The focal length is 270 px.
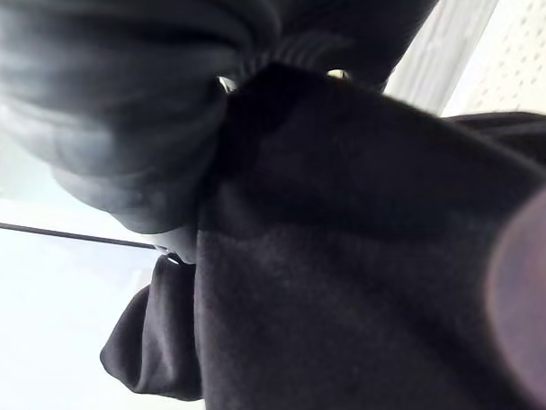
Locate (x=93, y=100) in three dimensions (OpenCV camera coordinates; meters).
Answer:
(-0.027, -0.016, 0.041)

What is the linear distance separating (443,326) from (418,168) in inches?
1.07

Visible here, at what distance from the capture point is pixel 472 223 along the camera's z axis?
0.159 feet

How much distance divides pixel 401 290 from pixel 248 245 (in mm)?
29

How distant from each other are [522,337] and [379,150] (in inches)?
1.53

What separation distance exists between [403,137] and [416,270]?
0.079ft

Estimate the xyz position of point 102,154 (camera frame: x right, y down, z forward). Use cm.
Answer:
(-3.0, -0.9, 4.8)

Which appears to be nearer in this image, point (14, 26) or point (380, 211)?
point (14, 26)

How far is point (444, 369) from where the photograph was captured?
0.043 metres

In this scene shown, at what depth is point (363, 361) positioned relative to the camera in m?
0.046

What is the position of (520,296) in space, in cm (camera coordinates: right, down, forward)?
(4.1, 1.5, 4.6)

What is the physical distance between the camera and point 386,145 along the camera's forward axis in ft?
0.166

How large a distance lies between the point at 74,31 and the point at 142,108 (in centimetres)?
1.4

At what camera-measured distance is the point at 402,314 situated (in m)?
0.048

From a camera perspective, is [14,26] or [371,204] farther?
[371,204]

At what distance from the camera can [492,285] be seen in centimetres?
4.7

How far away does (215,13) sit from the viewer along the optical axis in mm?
35

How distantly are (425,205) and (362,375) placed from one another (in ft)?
0.103

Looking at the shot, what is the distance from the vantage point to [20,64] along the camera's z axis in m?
0.035

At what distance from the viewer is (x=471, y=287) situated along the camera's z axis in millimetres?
47
